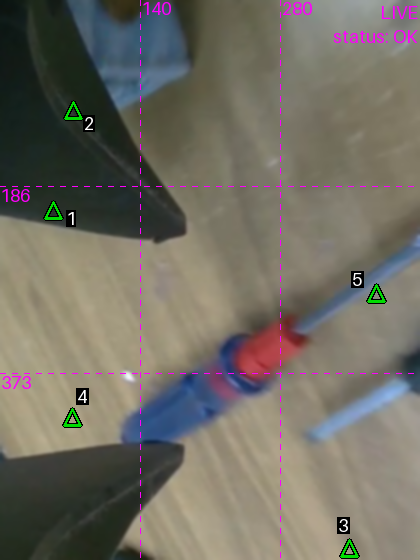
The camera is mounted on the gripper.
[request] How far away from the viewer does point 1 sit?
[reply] 5.0 inches
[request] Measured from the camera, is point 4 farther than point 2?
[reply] yes
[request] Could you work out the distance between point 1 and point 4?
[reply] 7.4 inches
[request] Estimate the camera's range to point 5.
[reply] 6.7 inches
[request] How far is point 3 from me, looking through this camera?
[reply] 8.0 inches
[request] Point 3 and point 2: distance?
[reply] 6.9 inches
